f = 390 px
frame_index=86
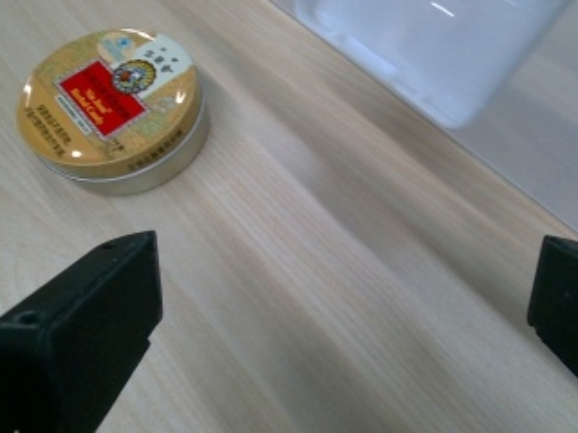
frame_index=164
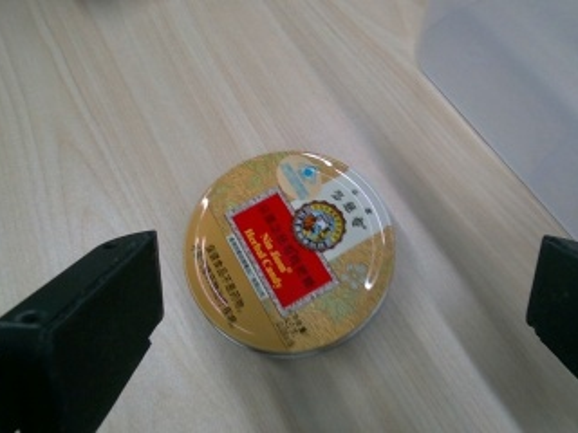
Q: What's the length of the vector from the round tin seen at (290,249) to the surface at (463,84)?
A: 121 mm
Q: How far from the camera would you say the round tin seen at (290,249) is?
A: 129 mm
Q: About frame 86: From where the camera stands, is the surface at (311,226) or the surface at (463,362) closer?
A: The surface at (463,362)
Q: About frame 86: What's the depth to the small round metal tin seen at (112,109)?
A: 152 mm
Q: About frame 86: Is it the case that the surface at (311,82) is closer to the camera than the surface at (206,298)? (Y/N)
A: N
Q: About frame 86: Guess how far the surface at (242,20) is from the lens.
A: 203 mm
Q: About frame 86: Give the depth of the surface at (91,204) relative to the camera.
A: 162 mm
